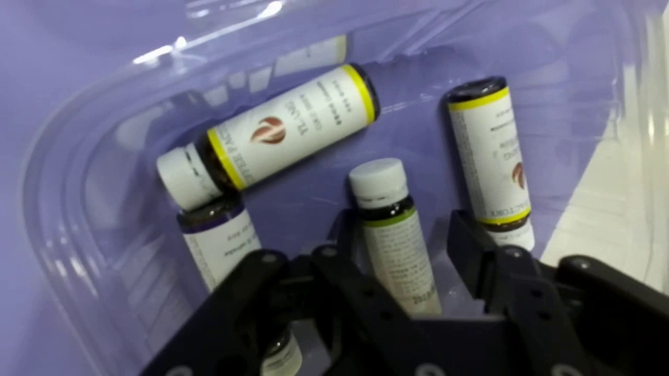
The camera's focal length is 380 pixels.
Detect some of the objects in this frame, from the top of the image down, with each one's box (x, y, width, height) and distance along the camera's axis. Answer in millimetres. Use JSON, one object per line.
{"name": "clear plastic container", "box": [21, 0, 648, 376], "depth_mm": 191}
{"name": "small labeled bottle", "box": [157, 64, 222, 146], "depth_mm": 132}
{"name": "small labeled bottle", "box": [446, 77, 89, 174], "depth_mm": 156}
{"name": "small labeled bottle", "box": [349, 158, 93, 157], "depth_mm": 151}
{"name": "small labeled bottle", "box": [177, 191, 125, 185], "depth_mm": 135}

